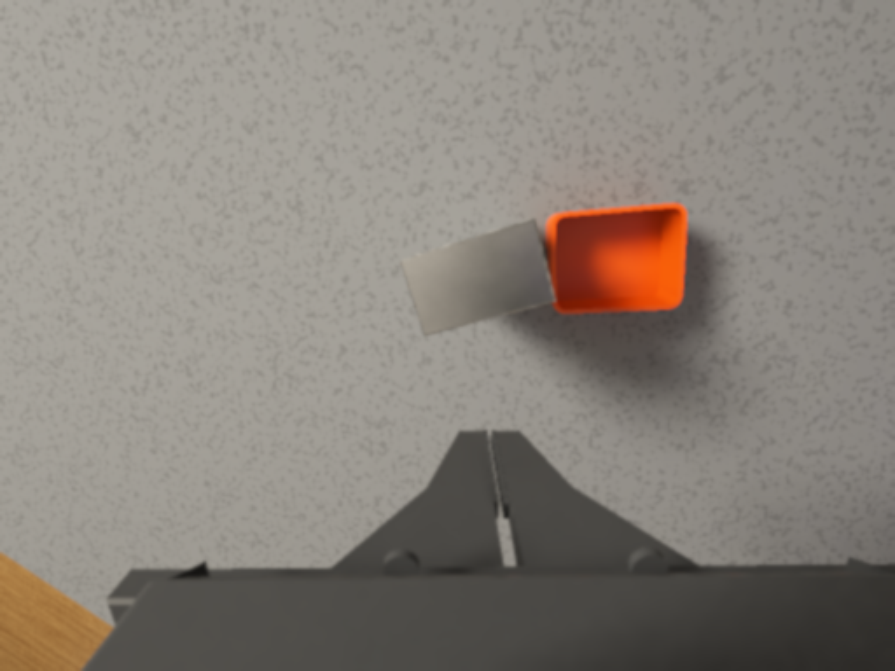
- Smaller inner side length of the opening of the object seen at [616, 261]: 5.4 cm
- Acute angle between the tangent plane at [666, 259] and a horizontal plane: 88 degrees
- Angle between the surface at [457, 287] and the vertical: 90 degrees
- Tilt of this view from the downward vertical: 17 degrees
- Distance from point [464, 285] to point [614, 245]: 14.9 cm
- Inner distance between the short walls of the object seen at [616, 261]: 6.8 cm
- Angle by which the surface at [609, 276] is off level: 0 degrees
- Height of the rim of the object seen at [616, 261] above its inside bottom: 3.2 cm
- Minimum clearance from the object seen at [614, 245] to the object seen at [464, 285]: 0.7 cm
